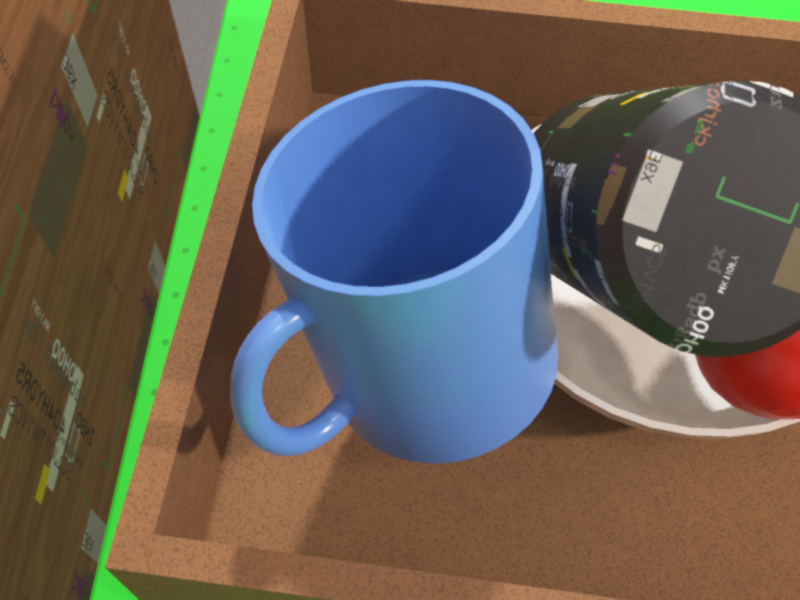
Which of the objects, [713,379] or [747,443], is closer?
[713,379]

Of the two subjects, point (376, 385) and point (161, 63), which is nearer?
point (376, 385)

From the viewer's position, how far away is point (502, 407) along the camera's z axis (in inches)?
12.76

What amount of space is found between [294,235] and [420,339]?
7.2 centimetres

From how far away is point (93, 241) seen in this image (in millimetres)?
714

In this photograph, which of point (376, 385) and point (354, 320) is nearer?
point (354, 320)

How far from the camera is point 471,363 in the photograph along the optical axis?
295 millimetres

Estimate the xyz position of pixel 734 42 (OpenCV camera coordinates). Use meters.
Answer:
(0.162, -0.125, 0.447)

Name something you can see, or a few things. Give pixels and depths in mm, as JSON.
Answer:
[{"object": "jar", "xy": [680, 211], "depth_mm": 269}]

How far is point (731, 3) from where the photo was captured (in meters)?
0.561

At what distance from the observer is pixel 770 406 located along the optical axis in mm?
340

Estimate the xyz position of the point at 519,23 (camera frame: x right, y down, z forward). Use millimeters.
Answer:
(59, -136, 455)

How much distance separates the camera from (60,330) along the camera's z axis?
2.162 feet

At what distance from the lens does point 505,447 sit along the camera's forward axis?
413mm

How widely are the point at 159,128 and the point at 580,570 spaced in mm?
631

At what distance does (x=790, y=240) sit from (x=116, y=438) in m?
0.650

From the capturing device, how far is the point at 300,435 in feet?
1.050

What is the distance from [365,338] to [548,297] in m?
0.071
